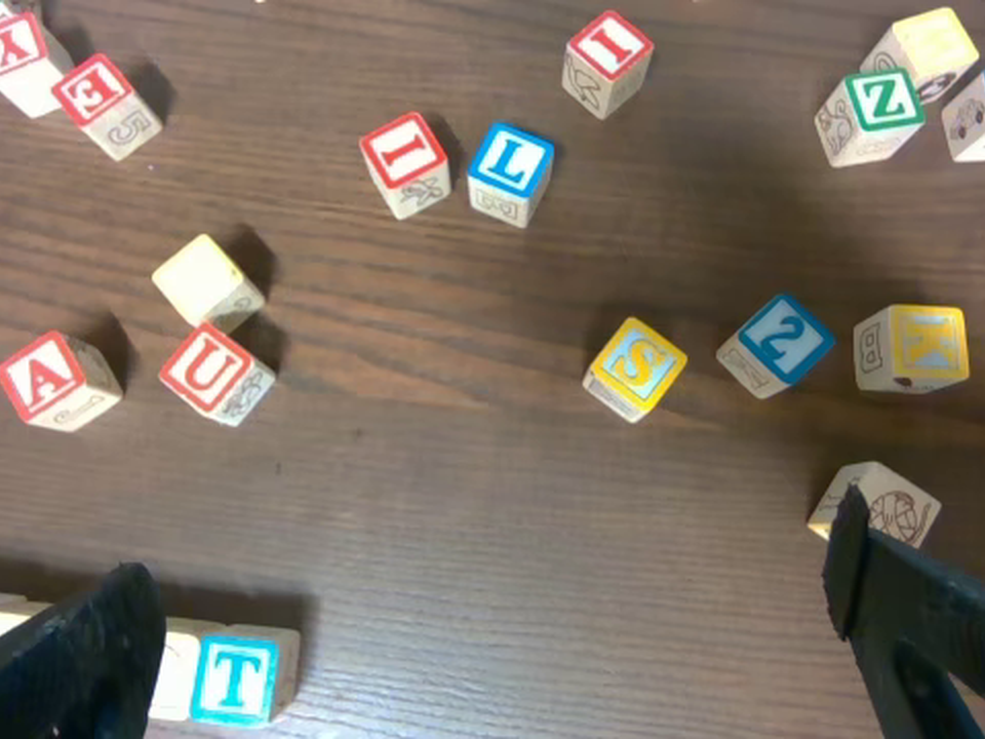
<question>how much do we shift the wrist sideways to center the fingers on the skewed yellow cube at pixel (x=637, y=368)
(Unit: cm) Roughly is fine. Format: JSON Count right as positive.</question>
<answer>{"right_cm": 6}</answer>
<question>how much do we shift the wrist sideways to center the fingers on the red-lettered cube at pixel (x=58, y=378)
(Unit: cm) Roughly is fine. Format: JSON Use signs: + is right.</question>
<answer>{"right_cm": -18}</answer>
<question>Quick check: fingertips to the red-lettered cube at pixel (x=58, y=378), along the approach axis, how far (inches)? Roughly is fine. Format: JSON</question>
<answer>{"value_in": 7}</answer>
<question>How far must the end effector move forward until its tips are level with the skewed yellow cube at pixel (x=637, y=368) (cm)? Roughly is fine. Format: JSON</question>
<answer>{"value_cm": 17}</answer>
